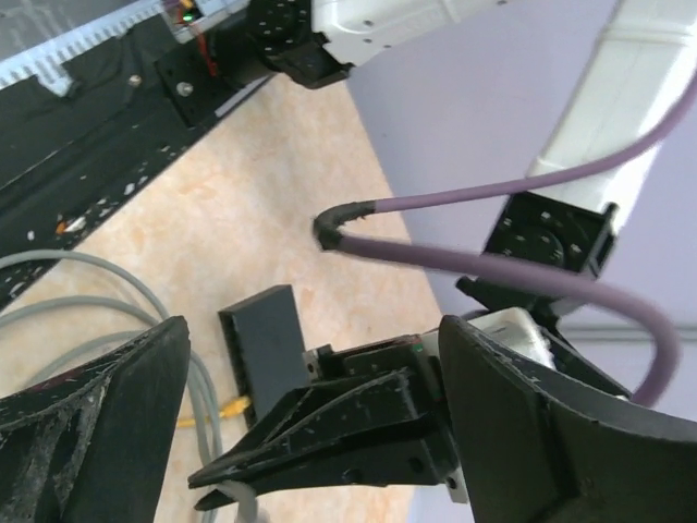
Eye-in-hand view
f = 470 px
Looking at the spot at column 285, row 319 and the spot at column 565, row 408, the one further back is the spot at column 285, row 319.
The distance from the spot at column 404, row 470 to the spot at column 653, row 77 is 25.3 cm.
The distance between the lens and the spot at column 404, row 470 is 21.2 cm.
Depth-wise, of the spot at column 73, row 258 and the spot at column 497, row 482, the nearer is the spot at column 497, row 482.
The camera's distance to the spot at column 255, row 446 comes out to 24.3 cm.
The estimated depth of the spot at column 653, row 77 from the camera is 27.1 cm.
